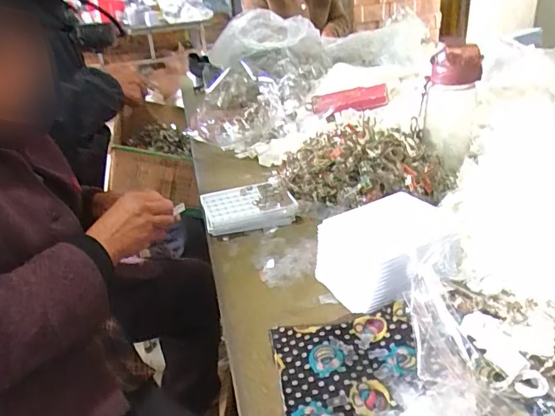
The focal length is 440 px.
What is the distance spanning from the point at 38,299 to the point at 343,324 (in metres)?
0.34

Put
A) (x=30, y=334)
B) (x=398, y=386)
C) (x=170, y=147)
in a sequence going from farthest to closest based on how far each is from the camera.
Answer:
1. (x=170, y=147)
2. (x=30, y=334)
3. (x=398, y=386)

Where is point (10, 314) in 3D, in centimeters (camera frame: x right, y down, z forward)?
(-29.0, 11.5, 46.4)

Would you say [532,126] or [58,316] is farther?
[532,126]

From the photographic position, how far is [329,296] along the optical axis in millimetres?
511

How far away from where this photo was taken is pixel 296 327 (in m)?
0.45

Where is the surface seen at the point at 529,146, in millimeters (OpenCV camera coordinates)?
(464, -113, 849)

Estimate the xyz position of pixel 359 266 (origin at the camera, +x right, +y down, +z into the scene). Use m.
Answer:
(0.100, 0.071, 0.551)

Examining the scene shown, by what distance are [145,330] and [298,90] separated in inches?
26.35

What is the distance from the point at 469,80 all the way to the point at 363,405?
20.26 inches

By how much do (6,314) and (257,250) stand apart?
0.30 metres

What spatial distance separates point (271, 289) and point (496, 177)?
1.217ft

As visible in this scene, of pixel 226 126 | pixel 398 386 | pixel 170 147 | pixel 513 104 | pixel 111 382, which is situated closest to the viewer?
pixel 398 386

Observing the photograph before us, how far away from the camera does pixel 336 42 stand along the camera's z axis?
1485mm

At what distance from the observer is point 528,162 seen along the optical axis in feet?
2.81

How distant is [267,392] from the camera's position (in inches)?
15.68

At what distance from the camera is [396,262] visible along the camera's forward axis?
45.3 cm

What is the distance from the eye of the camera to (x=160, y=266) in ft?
2.95

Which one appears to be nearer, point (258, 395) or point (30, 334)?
point (258, 395)

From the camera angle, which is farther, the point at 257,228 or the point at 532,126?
the point at 532,126

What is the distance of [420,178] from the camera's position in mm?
629

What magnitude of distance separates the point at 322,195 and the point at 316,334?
27.3 cm

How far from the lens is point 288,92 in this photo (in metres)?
1.12
